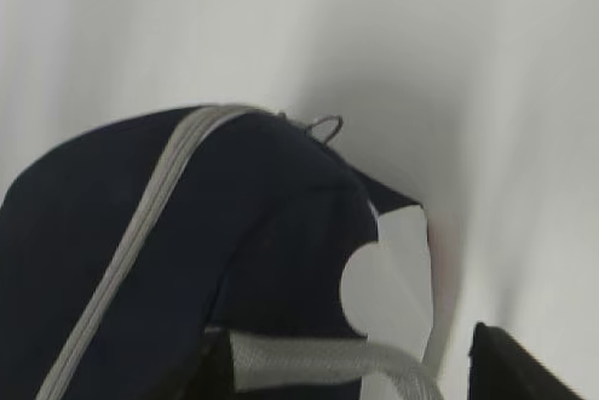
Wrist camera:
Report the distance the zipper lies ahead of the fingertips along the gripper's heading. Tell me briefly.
The gripper's remaining advance to be level with the zipper is 0.110 meters.
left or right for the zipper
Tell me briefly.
The lateral correction needed for the zipper is to the left.
